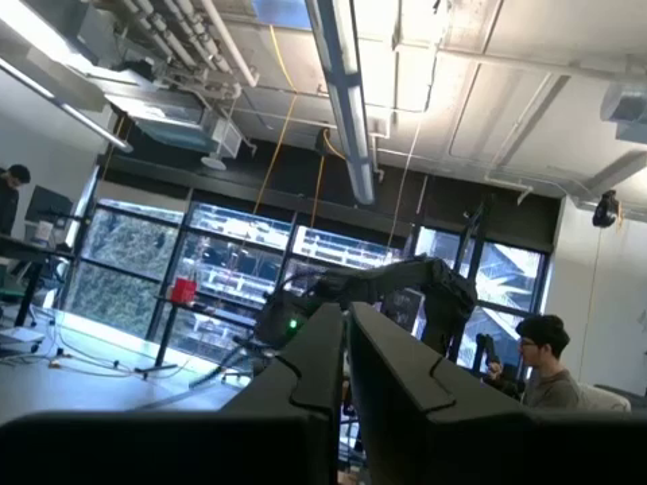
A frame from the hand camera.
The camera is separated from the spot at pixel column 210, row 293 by 189.8 inches.
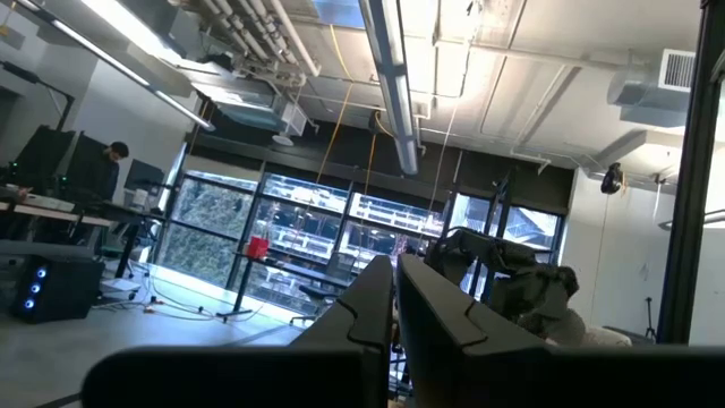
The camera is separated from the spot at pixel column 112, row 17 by 129.6 inches.
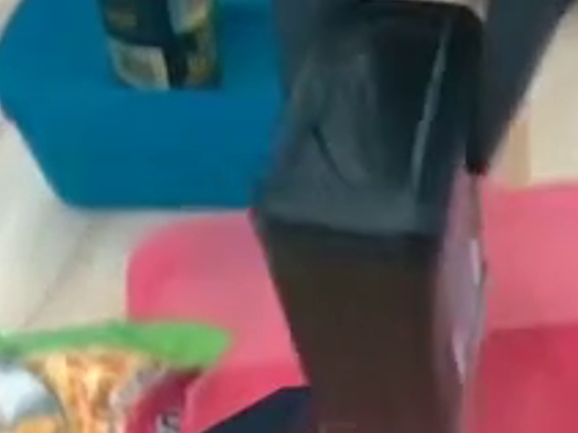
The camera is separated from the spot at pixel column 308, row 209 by 5.6 inches.
